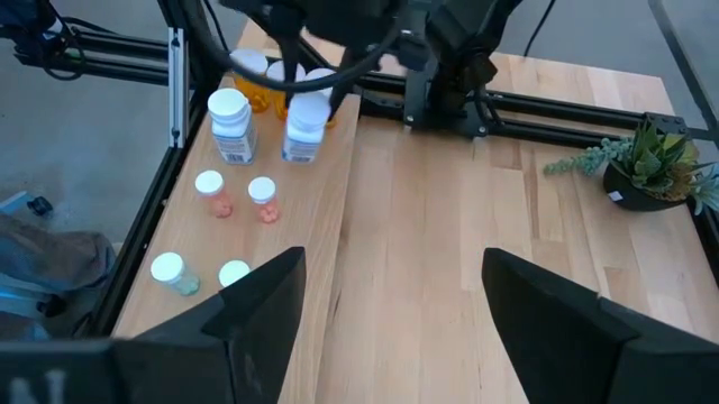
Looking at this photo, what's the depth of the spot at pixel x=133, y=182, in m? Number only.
1.366
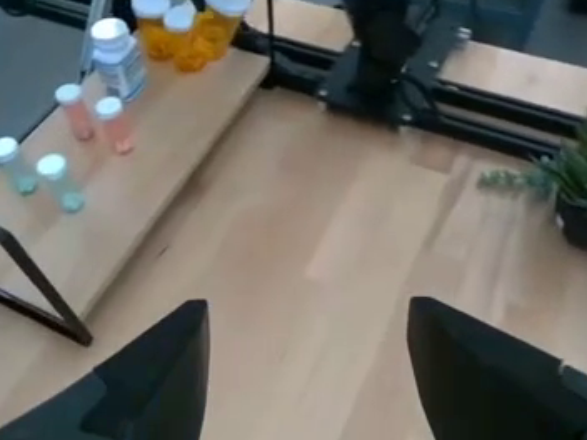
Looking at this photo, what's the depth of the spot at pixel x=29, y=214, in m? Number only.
0.535
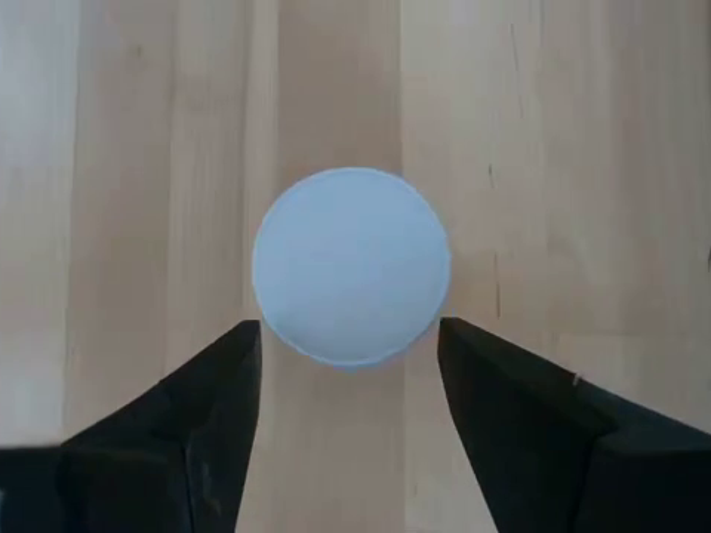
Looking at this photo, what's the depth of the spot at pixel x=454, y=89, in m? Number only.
0.170
